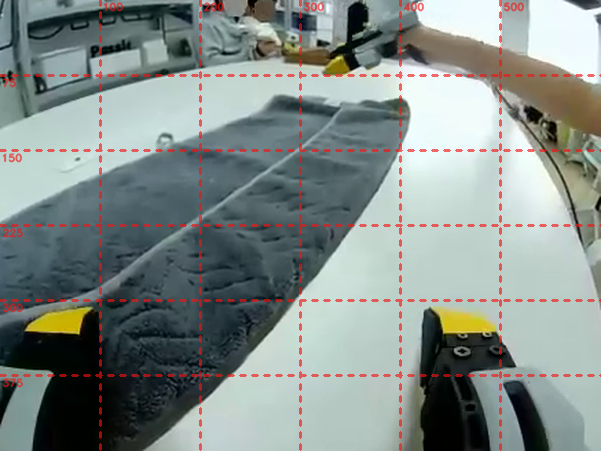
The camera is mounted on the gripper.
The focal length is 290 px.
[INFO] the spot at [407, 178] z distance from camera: 0.293 m
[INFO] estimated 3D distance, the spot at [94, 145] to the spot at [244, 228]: 0.322 m
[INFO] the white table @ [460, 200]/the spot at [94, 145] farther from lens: The spot at [94, 145]
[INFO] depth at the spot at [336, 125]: 0.387 m
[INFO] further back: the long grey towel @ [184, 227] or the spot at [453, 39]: The spot at [453, 39]
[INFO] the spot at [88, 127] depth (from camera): 0.411 m
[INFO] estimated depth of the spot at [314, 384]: 0.124 m
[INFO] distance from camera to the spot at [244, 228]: 0.194 m
